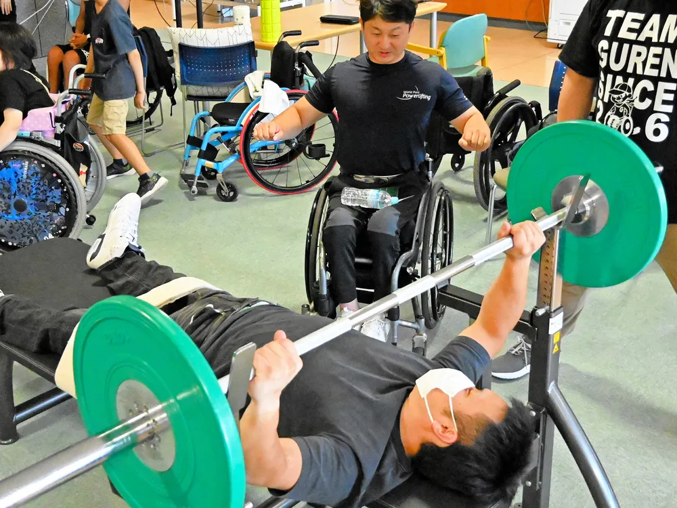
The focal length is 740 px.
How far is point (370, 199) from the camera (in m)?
2.486
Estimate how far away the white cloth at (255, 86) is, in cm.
391.6
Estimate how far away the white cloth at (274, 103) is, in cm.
326.4
